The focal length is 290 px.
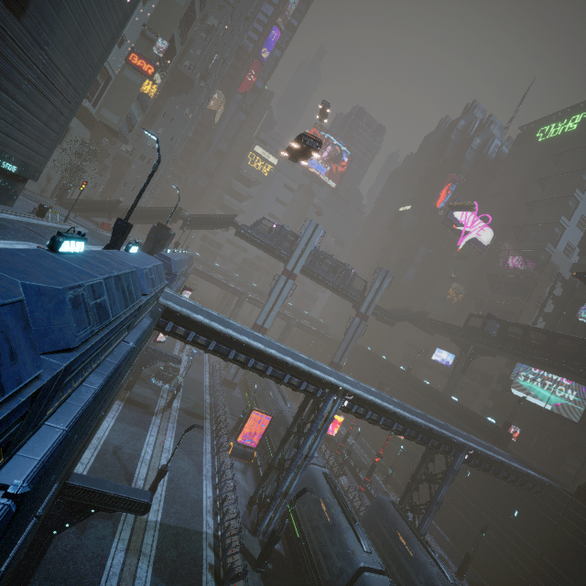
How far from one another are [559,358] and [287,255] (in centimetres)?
3524

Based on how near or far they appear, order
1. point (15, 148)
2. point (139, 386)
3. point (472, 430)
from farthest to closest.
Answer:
point (472, 430)
point (139, 386)
point (15, 148)

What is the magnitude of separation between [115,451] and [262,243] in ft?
96.5

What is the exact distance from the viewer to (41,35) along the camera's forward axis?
14414mm

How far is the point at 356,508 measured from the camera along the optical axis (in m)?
29.5

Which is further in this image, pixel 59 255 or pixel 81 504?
pixel 81 504

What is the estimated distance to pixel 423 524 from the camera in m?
24.6

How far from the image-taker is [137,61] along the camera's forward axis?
3831 cm

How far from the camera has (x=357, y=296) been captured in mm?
47719

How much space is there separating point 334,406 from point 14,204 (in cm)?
2529

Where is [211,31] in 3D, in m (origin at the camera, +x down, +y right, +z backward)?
(-46.95, -14.55, -52.62)

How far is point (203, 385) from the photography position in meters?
39.1

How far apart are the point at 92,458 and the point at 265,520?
12.4 meters

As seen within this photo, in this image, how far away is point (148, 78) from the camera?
38844 mm

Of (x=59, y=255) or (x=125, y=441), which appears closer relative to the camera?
(x=59, y=255)

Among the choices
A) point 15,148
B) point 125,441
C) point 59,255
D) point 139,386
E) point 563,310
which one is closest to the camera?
point 59,255

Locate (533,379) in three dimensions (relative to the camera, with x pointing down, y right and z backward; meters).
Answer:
(12.86, 35.71, -43.53)

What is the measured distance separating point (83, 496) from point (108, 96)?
149ft

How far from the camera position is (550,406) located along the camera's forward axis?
4022 centimetres

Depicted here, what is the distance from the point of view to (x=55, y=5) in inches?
563

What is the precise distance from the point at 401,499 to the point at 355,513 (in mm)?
5033

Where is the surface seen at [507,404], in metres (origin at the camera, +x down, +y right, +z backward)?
(17.13, 33.07, -45.12)

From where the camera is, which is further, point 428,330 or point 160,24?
point 428,330
